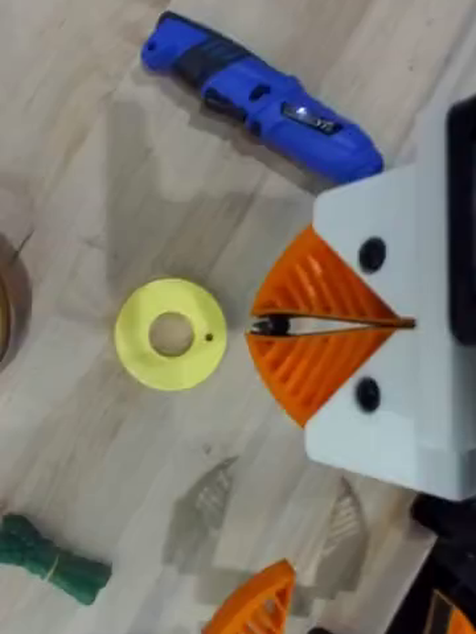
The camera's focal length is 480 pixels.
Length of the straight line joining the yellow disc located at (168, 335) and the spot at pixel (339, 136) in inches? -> 8.0
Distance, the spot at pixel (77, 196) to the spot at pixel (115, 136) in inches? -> 2.2
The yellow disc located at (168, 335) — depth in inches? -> 15.4
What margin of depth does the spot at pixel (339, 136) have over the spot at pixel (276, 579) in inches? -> 5.2
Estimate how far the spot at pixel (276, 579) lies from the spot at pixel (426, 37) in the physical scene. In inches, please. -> 18.0
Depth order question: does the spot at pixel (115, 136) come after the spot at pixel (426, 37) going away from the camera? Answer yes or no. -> no
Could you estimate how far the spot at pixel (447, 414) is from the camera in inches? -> 3.9
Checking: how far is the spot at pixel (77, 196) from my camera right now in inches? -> 14.9
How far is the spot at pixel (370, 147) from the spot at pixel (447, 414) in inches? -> 13.3
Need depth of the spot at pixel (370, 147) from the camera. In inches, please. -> 15.5
